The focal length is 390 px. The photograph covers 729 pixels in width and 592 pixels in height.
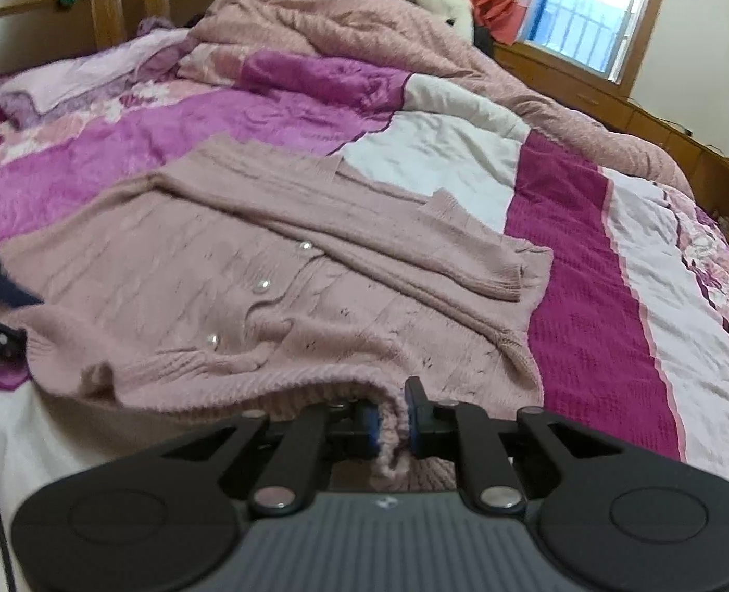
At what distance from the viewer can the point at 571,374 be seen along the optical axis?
293 mm

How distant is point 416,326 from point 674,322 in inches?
14.45

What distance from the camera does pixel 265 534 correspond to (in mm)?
48

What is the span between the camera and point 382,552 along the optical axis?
0.045 m

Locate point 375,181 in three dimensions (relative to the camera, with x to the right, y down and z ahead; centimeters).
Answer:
(1.4, -15.6, 51.6)

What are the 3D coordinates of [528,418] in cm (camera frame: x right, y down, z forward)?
(3.9, 2.9, 8.3)

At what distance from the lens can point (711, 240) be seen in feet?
2.049

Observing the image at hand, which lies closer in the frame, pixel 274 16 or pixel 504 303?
pixel 504 303

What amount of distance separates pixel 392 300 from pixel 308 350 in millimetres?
94

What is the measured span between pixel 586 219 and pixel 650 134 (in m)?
2.062

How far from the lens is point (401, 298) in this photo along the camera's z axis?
12.95 inches

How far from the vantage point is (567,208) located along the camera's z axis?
60.3 cm

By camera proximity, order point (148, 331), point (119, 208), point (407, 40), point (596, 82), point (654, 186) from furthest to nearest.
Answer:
point (596, 82), point (407, 40), point (654, 186), point (119, 208), point (148, 331)

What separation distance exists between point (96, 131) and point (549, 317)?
2.367 ft

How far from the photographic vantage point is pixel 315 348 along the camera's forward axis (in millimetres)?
262

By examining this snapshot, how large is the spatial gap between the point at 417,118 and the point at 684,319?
63.5 centimetres

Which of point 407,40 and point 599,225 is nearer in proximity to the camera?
point 599,225

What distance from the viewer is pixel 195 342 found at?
0.249 meters

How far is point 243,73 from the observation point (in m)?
0.790

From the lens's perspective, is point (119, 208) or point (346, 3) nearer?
point (119, 208)

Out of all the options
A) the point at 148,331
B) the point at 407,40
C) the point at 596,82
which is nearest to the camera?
the point at 148,331

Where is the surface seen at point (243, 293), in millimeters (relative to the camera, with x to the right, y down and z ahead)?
(-94, -2, 292)

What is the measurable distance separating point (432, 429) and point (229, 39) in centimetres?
109.0
